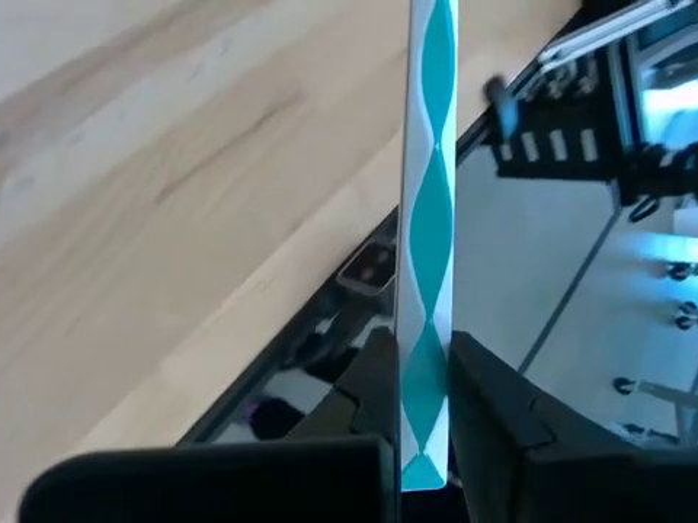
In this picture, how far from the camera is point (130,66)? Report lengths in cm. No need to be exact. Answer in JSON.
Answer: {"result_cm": 24}
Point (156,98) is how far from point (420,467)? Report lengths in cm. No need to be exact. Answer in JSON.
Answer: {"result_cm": 23}
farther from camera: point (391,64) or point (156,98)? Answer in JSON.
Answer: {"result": "point (391,64)"}
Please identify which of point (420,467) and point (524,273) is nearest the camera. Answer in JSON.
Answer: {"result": "point (420,467)"}
